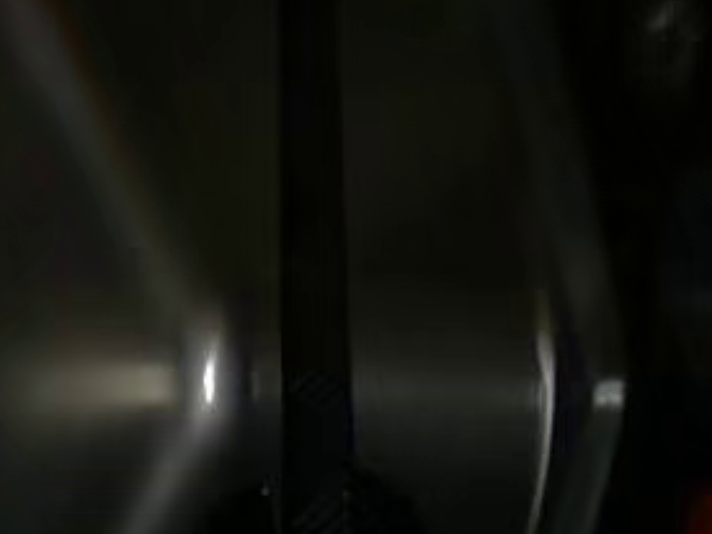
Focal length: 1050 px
Can you tell how far point x=104, y=52 is from the camera? Answer in metres.
Answer:
Seen from the camera, point x=104, y=52 lies at a depth of 0.407 meters.
Tell me how far into the scene point x=532, y=457 sits, measured from the camera. Answer in metres.
Answer:
The image puts point x=532, y=457 at a depth of 0.454 meters.
Estimate the distance that separates point x=29, y=158 and point x=228, y=331. Answer in metres.
Answer:
In the real scene, point x=29, y=158 and point x=228, y=331 are separated by 0.110 meters, point to point.
I want to know how far point x=481, y=19 is from the camera. Answer in metres.
Answer:
From the viewpoint of this photo, point x=481, y=19 is 0.420 meters away.
Is point x=29, y=158 nearer than 0.7 meters to the camera or not? (Y/N)
Answer:
Y
Does point x=287, y=519 appear closer to the camera than point x=34, y=217 in this picture? (Y/N)
Answer:
Y
